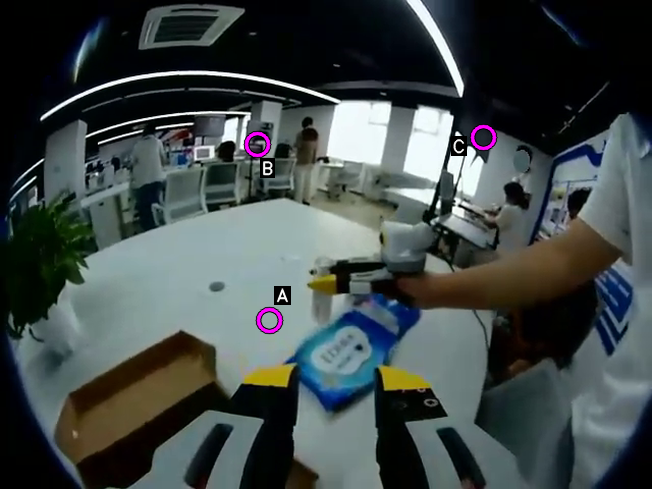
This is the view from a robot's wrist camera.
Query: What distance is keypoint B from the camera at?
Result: 10 ft.
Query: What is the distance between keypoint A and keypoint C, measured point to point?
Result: 4 ft.
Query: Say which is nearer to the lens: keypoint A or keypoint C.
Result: Keypoint A.
